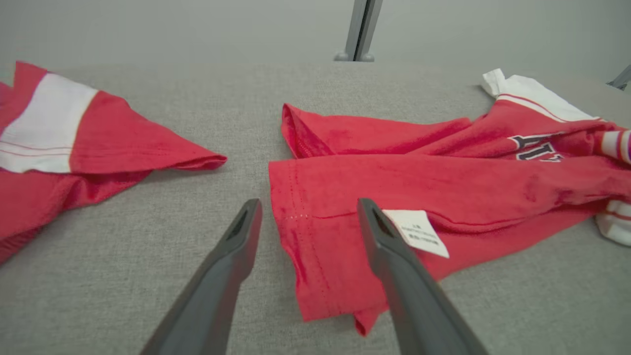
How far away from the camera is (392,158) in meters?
0.17

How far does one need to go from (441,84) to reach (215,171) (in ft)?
1.00

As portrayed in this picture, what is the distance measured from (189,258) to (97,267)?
0.172 ft

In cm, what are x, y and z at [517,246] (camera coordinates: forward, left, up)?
(16.2, -13.9, -4.0)

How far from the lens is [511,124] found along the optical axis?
0.744 feet

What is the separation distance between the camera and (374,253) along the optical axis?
0.08m

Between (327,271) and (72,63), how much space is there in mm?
793

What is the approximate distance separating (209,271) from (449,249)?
0.13 meters

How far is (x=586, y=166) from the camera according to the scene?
18.4 cm

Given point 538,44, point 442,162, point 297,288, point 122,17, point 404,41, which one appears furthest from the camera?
point 538,44

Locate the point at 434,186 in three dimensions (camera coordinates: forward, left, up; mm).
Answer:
(165, -81, 2)

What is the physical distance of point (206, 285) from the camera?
0.07m

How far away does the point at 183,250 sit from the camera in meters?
0.15

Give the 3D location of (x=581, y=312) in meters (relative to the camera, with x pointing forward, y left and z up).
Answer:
(0.154, -0.181, -0.084)

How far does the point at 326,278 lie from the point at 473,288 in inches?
4.20

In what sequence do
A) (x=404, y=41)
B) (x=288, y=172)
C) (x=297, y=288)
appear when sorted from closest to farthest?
1. (x=297, y=288)
2. (x=288, y=172)
3. (x=404, y=41)

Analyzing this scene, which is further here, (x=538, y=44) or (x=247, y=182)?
(x=538, y=44)

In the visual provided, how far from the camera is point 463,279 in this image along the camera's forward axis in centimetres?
15.6

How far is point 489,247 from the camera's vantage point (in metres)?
0.15

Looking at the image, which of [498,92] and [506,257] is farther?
[498,92]

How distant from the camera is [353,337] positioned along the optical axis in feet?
0.43

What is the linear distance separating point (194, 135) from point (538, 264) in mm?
286

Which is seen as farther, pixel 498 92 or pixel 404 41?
pixel 404 41
